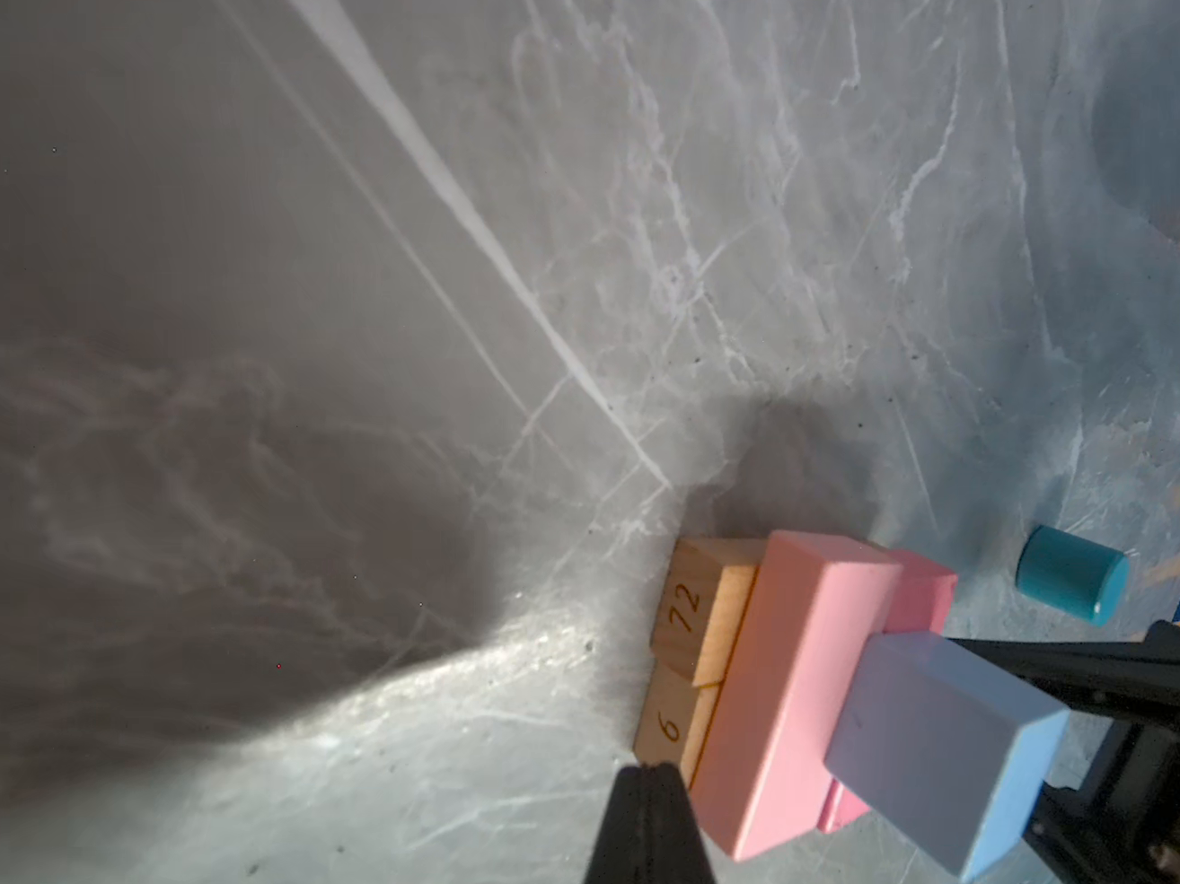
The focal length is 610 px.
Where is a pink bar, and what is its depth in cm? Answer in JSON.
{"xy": [823, 583], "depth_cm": 11.3}
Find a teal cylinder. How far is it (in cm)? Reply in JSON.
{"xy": [1075, 572], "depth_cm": 24.2}
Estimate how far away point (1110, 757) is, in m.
0.163
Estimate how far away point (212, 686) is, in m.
0.081
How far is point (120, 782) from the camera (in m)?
0.078
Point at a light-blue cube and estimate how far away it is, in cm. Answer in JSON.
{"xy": [949, 732], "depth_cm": 11.5}
